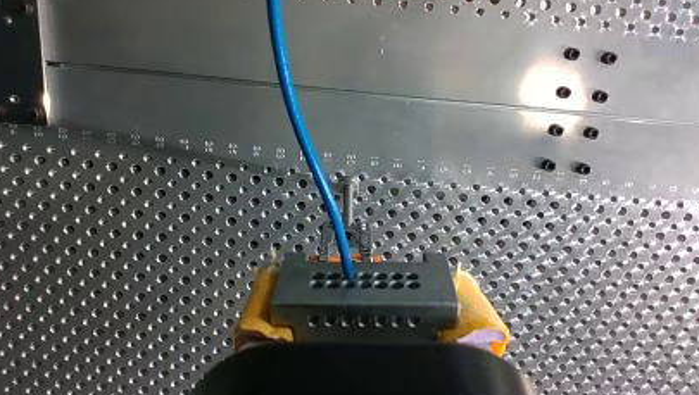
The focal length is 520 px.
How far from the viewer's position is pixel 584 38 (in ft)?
1.356

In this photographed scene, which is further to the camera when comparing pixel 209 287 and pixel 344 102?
pixel 209 287

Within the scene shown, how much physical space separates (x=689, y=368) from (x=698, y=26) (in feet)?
1.043

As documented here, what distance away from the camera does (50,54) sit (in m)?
0.418

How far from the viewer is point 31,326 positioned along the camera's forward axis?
48.7cm

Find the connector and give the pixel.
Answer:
(366, 290)

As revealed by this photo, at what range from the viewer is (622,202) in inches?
17.74

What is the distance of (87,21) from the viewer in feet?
1.350

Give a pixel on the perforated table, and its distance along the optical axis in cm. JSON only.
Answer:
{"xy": [542, 85], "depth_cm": 42.3}

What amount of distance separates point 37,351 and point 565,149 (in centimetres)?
51.4

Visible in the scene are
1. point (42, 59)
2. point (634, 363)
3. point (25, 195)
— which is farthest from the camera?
point (634, 363)

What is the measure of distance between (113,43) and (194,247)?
178mm

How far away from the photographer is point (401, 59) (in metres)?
0.418

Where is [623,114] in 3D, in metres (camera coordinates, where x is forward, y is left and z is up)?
(0.430, -0.227, 0.068)

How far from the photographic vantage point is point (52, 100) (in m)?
0.428

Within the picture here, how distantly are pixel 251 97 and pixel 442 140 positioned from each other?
0.162m

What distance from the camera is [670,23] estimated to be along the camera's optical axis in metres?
0.409

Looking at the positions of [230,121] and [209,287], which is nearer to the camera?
[230,121]

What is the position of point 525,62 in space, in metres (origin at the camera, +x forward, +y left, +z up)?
(0.419, -0.141, 0.108)
